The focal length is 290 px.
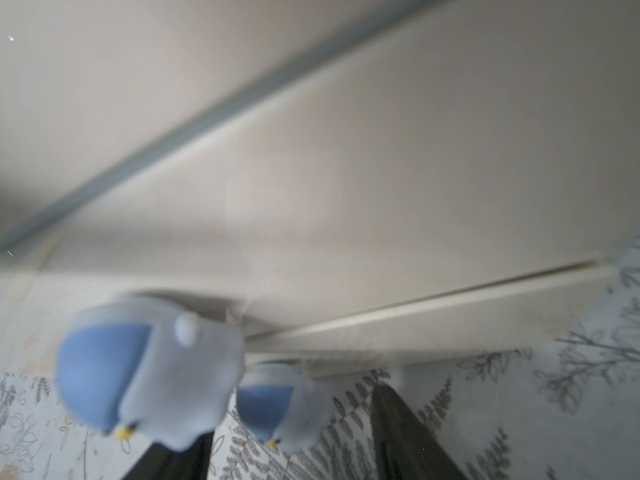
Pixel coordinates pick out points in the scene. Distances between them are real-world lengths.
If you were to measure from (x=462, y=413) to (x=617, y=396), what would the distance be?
0.040 meters

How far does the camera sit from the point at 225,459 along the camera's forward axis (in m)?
0.121

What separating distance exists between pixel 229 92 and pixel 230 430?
5.39 inches

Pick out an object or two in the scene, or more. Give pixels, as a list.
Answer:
- knob (282, 408)

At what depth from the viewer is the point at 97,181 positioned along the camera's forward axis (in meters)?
0.038

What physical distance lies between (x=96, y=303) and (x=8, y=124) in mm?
37

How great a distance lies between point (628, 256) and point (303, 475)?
0.131m

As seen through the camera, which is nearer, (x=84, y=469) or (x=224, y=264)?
(x=224, y=264)

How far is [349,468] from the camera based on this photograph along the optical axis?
0.341ft

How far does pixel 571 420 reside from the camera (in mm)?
90

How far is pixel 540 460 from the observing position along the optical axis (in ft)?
0.291

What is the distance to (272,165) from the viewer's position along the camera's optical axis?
0.039 m

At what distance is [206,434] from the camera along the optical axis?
8.4cm

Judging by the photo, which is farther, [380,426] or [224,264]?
[380,426]

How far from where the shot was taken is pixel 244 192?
0.041 m

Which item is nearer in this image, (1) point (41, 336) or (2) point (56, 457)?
(1) point (41, 336)

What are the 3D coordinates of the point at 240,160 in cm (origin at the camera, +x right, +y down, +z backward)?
(-1.1, -1.0, -3.8)

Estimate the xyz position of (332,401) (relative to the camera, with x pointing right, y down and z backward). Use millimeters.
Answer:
(4, 58, -113)
